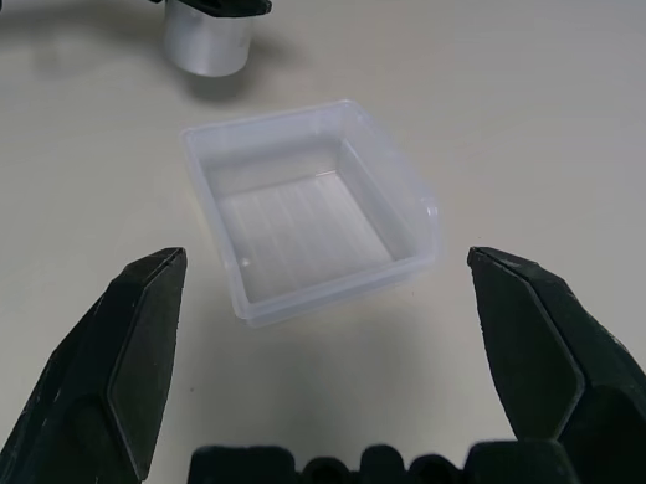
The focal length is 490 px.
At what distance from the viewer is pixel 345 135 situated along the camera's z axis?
304mm

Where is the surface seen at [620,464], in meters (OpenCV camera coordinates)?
(0.044, 0.033, 0.076)

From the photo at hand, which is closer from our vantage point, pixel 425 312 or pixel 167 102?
pixel 425 312

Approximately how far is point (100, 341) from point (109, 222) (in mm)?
198

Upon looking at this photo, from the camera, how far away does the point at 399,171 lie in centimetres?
27.3

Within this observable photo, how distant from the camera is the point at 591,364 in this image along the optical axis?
0.267 ft

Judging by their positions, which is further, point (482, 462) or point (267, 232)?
point (267, 232)

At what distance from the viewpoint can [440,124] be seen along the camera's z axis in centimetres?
34.2

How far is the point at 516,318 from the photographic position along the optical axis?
0.103 m

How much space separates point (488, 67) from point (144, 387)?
0.393m

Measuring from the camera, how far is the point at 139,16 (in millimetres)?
422

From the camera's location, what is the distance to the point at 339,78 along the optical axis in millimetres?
374

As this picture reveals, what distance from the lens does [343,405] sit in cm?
20.7

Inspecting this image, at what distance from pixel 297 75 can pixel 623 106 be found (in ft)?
0.808

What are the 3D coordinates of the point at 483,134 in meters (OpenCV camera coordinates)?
(0.109, -0.074, 0.340)

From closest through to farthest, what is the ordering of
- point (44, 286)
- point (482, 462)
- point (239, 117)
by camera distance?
point (482, 462)
point (44, 286)
point (239, 117)

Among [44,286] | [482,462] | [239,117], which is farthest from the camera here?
[239,117]

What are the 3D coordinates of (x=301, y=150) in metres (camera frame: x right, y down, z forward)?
(-0.014, -0.055, 0.295)

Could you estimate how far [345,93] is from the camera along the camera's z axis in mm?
361

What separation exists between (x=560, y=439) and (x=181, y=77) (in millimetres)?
349

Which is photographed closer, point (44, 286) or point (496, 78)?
point (44, 286)

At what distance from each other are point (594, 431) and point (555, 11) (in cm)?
51.7

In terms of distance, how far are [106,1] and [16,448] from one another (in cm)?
48.0
